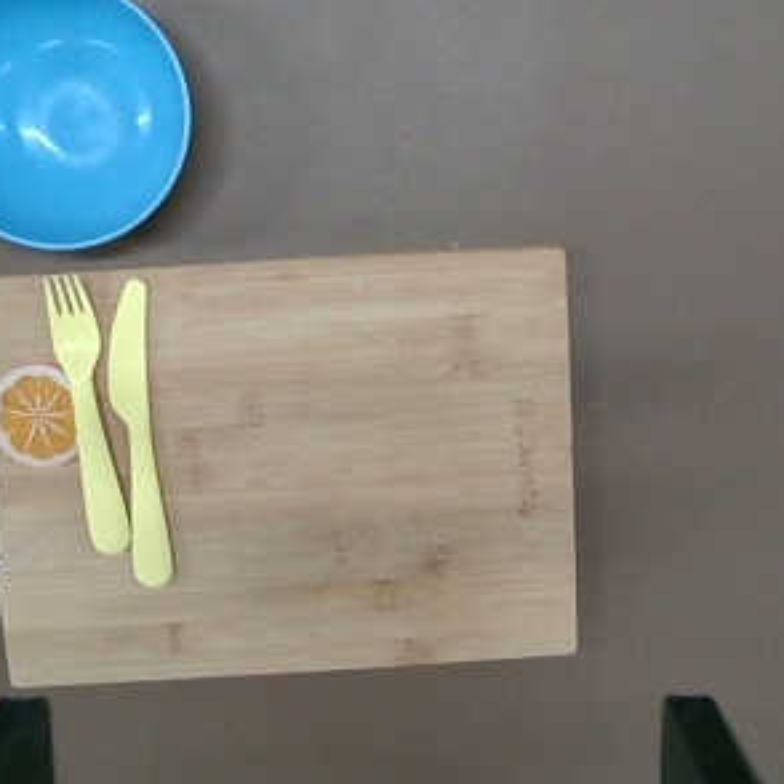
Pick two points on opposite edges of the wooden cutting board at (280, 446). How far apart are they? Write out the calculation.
True size ≈ 23.5 cm
Endpoints: (270, 261), (293, 671)
Size in the image = √((293 − 270)² + (671 − 261)²) = 411 px
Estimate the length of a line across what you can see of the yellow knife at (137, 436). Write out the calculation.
True size ≈ 16.6 cm
Endpoints: (123, 290), (152, 585)
Size in the image = √((152 − 123)² + (585 − 290)²) = 296 px
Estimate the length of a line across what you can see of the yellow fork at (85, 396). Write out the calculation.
True size ≈ 15.6 cm
Endpoints: (65, 276), (111, 552)
Size in the image = √((111 − 65)² + (552 − 276)²) = 280 px
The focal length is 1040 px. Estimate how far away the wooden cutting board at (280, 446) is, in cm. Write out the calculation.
Distance = focal length × true size / size in the image = 1040 × 23.5 / 411 = 59.5 cm
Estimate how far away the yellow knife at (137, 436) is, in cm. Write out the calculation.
Distance = focal length × true size / size in the image = 1040 × 16.6 / 296 = 58.3 cm
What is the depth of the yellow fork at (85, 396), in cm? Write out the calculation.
Distance = focal length × true size / size in the image = 1040 × 15.6 / 280 = 57.9 cm
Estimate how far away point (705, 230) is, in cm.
58.3
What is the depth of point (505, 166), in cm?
57.4
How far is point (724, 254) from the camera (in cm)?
58.5
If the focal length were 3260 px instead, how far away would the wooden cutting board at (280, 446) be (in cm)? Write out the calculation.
Distance = focal length × true size / size in the image = 3260 × 23.5 / 411 = 186.4 cm
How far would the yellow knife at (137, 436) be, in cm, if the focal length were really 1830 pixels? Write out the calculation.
Distance = focal length × true size / size in the image = 1830 × 16.6 / 296 = 102.6 cm
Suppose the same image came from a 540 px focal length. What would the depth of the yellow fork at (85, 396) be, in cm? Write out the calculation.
Distance = focal length × true size / size in the image = 540 × 15.6 / 280 = 30.1 cm
